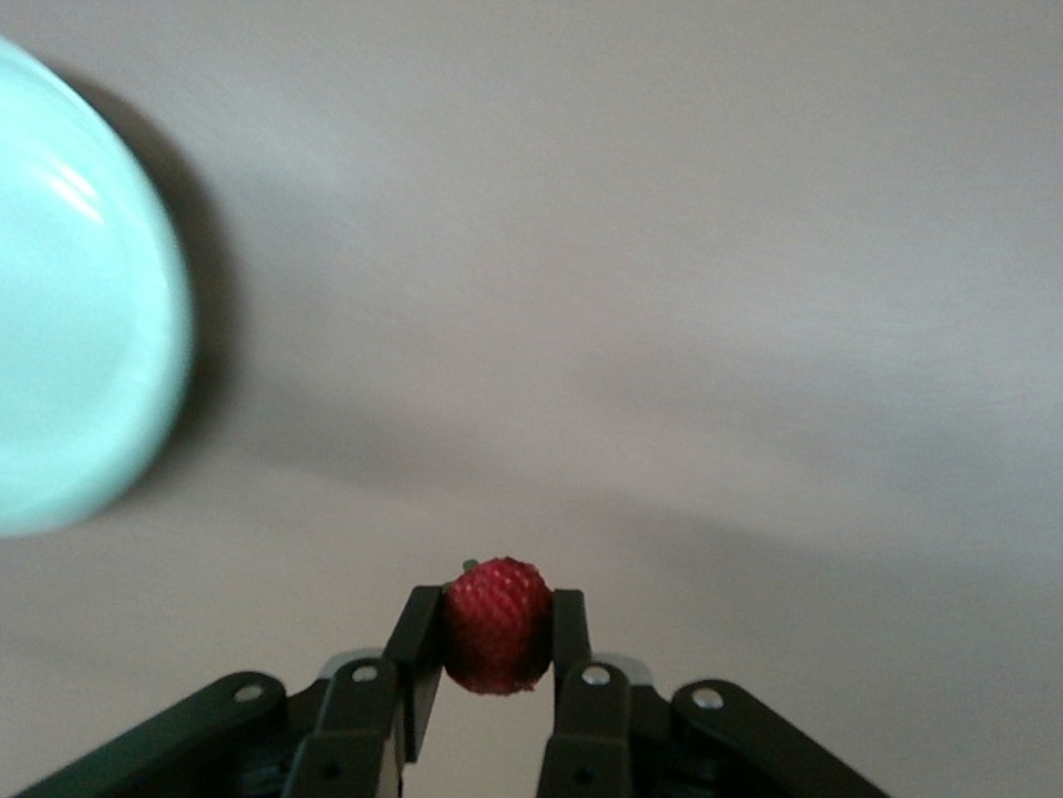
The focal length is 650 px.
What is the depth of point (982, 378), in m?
0.257
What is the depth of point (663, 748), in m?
0.106
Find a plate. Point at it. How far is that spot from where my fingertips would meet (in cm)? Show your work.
Where the fingertips would meet: at (496, 649), depth ~ 16.4 cm
Plate: at (93, 281), depth ~ 26.4 cm
Ahead = object depth - fingertip depth = 26.4 - 16.4 = 10.0 cm
Right of the fingertips ~ -17.3 cm
Down from the fingertips ~ -11.4 cm
Total distance = sqrt(ahead**2 + right**2 + down**2) = sqrt(10.0**2 + (-17.3)**2 + (-11.4)**2) = 23.0 cm
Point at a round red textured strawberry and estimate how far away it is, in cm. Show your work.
Position in the image: (500, 602)
Opposite edges: (497, 559), (497, 694)
Apparent span = 694 - 559 = 135 px
Actual span ~ 3.0 cm
Distance from the camera = focal length * actual span / apparent span = 650 * 3.0 / 135 = 14.4 cm
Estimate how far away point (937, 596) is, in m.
0.275
